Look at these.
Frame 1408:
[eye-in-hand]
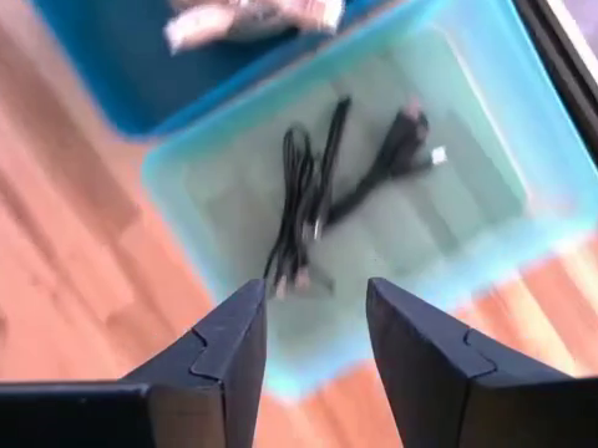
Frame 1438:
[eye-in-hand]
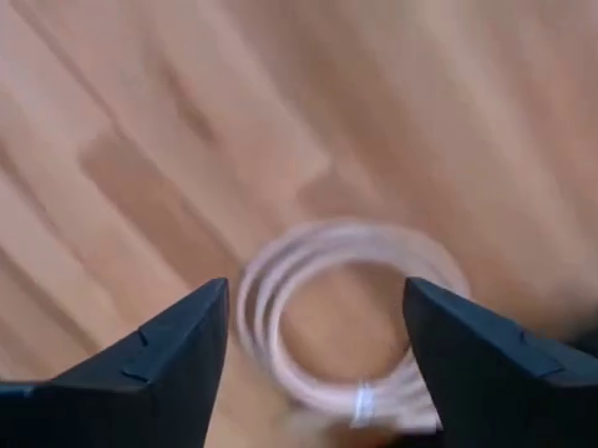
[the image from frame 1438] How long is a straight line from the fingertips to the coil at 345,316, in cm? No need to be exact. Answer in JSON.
{"result_cm": 18}
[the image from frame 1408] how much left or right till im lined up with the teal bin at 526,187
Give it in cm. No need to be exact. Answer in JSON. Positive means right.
{"right_cm": 18}
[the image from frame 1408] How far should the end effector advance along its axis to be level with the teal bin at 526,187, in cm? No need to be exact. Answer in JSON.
{"result_cm": 21}
